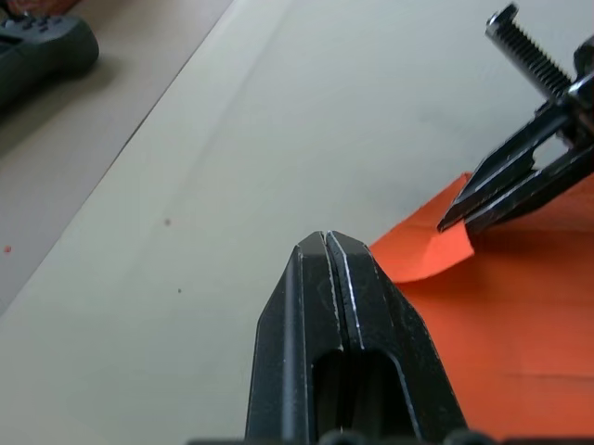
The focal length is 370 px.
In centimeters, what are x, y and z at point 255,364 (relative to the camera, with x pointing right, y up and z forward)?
(-0.7, -2.4, 6.1)

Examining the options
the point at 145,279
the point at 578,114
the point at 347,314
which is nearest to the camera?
the point at 347,314

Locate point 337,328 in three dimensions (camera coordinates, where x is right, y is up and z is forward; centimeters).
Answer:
(0.7, -1.8, 6.1)

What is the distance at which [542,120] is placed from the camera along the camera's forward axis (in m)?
0.160

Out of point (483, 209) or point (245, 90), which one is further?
point (245, 90)

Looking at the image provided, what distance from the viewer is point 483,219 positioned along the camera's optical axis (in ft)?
0.555

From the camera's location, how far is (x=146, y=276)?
20.6 centimetres

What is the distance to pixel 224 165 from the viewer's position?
0.250 m

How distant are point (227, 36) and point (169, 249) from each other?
242 mm

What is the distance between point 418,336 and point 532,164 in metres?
0.136

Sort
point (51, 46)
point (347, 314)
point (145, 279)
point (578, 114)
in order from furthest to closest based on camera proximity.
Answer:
point (51, 46)
point (145, 279)
point (578, 114)
point (347, 314)

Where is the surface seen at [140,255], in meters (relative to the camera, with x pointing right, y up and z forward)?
(-0.092, -0.020, 0.215)

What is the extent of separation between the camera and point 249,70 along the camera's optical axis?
1.022 feet

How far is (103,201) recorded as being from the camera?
0.800 ft

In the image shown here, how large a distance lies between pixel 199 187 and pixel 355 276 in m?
0.190

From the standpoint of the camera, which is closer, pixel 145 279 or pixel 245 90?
pixel 145 279

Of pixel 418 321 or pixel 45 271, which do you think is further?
pixel 45 271

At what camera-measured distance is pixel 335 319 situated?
0.062m

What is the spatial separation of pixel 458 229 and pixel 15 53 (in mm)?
349

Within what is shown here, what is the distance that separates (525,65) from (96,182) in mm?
269

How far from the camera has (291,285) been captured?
2.80 inches

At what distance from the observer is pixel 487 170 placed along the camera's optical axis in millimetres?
167

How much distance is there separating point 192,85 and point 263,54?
0.227 feet
